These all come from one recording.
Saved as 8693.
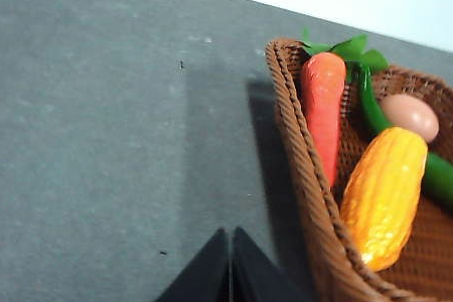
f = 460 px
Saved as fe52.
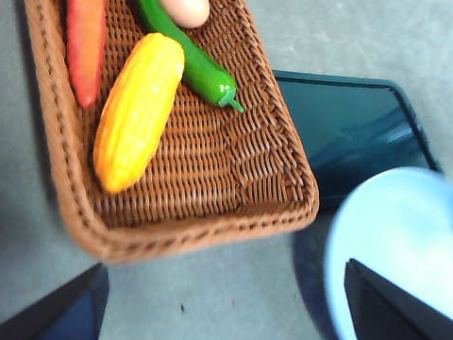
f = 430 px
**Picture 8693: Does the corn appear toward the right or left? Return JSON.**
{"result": "right"}

